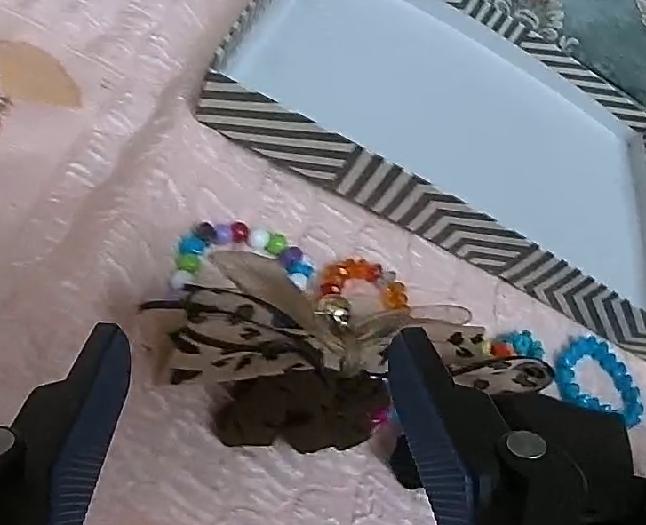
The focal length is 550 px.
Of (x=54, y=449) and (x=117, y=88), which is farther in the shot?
(x=117, y=88)

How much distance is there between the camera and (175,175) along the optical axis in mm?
237

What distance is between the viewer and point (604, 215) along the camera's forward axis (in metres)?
0.368

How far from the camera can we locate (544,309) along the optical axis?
296 mm

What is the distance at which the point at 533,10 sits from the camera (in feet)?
1.351

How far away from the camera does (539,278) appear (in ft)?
0.919

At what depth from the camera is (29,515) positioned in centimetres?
6.3

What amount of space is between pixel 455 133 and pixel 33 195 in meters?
0.254

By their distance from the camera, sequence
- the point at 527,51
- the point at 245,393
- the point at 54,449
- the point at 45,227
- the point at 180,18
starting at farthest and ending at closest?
the point at 527,51, the point at 180,18, the point at 45,227, the point at 245,393, the point at 54,449

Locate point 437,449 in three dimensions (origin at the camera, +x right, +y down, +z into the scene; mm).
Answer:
(20, 31, 87)

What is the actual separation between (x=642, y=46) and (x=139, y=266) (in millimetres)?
467

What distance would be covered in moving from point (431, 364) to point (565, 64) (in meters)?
0.406

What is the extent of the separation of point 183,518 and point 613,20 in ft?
1.607

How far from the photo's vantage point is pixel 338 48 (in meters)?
0.338

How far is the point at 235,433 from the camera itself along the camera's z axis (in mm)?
188

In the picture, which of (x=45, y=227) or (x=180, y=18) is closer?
(x=45, y=227)

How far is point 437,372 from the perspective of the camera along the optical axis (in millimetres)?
100

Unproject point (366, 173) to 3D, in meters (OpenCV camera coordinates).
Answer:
(0.021, -0.042, 0.259)

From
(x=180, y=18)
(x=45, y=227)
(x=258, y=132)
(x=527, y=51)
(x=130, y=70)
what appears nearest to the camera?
(x=45, y=227)

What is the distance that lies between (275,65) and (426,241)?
0.444ft

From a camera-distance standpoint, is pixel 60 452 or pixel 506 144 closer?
pixel 60 452

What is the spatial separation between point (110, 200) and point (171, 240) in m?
0.031

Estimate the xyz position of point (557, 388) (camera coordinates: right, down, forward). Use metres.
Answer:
(0.127, 0.069, 0.272)
